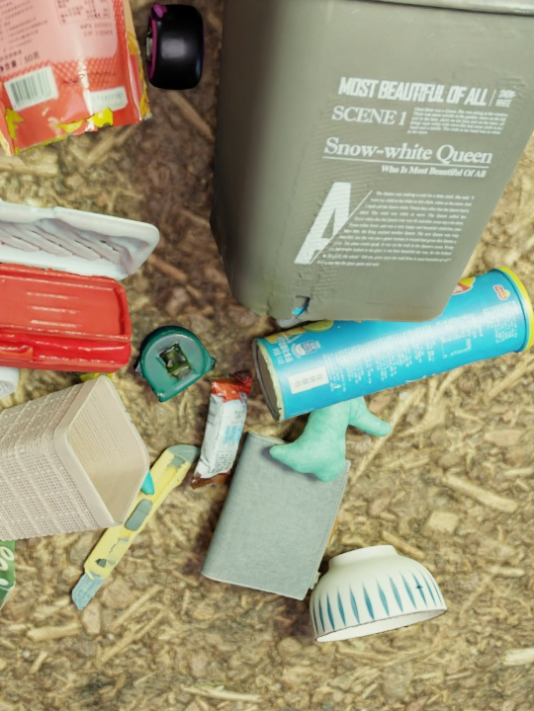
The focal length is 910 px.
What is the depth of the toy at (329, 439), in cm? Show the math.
Opposite edges: (281, 463), (363, 396)
Real size across the line of sight ≈ 8.8 cm
Size in pixels = sqrt((363 - 281)^2 + (463 - 396)^2) = 106 px
Depth = focal length * real size / size in pixels = 910 * 8.8 / 106 = 75.5 cm
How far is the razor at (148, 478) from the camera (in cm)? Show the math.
Opposite edges: (89, 372), (154, 493)
Real size across the line of sight ≈ 11.2 cm
Size in pixels = sqrt((154 - 89)^2 + (493 - 372)^2) = 137 px
Depth = focal length * real size / size in pixels = 910 * 11.2 / 137 = 74.4 cm
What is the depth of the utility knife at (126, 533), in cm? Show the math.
Opposite edges: (188, 444), (72, 600)
Real size across the line of sight ≈ 16.8 cm
Size in pixels = sqrt((188 - 72)^2 + (600 - 444)^2) = 194 px
Depth = focal length * real size / size in pixels = 910 * 16.8 / 194 = 78.8 cm
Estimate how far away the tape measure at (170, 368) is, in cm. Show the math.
Opposite edges: (143, 377), (197, 337)
Real size across the line of sight ≈ 5.4 cm
Size in pixels = sqrt((197 - 143)^2 + (377 - 337)^2) = 67 px
Depth = focal length * real size / size in pixels = 910 * 5.4 / 67 = 73.3 cm
